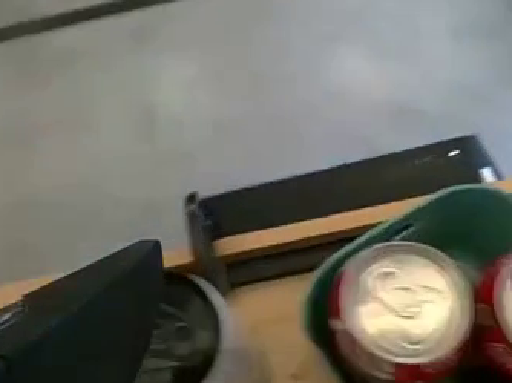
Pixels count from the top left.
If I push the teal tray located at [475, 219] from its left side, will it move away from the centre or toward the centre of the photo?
away from the centre
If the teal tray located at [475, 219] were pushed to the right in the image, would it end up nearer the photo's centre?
no
